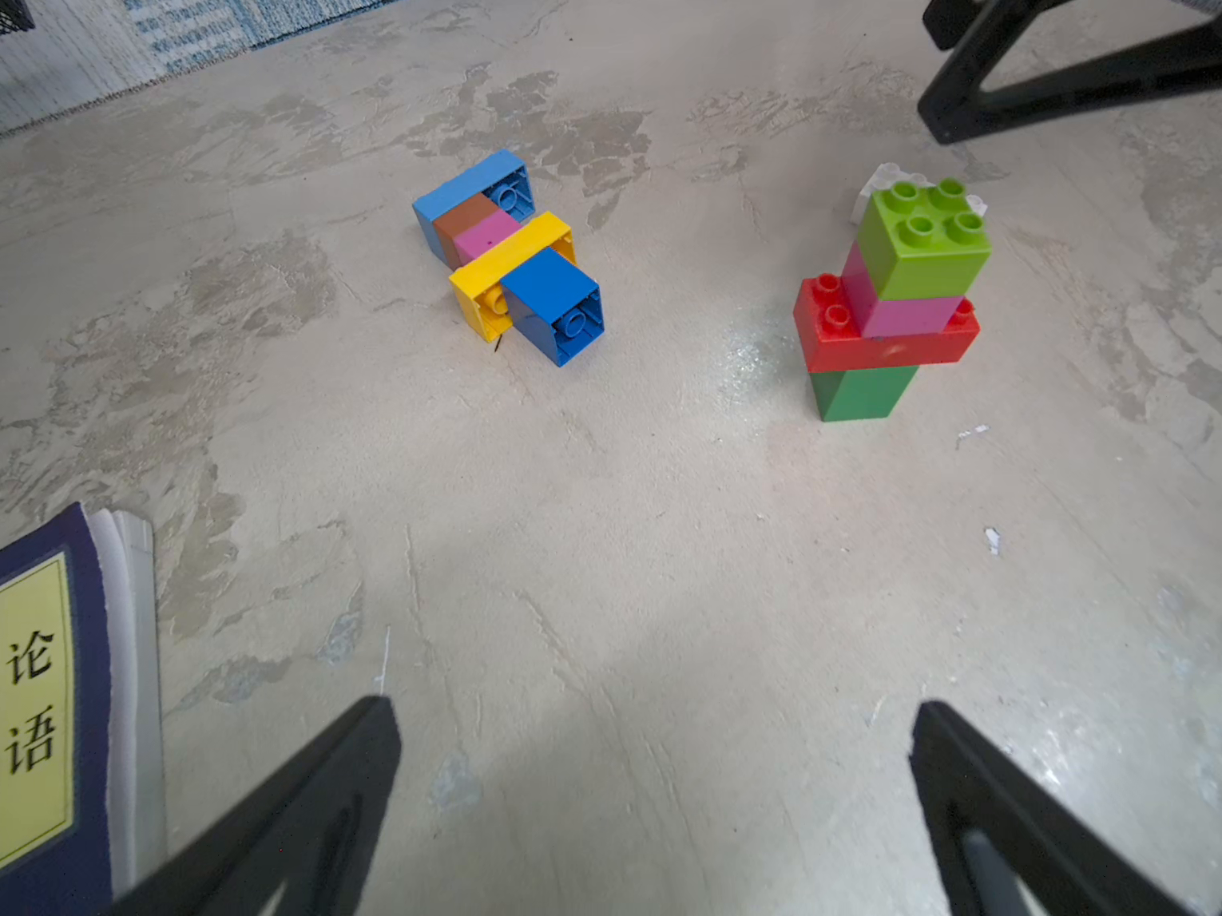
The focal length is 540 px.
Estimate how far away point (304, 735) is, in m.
0.187
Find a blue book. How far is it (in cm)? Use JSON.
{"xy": [38, 631], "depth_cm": 19.1}
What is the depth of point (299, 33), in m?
0.470
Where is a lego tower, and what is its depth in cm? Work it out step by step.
Location: (885, 319)
Opposite edges: (816, 402), (971, 208)
Span in the image = sqrt((971 - 816)^2 + (402 - 208)^2) = 248 px
Physical span ≈ 9.5 cm
Distance from the camera = focal length * physical span / span in the image = 540 * 9.5 / 248 = 20.7 cm
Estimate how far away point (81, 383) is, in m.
0.265
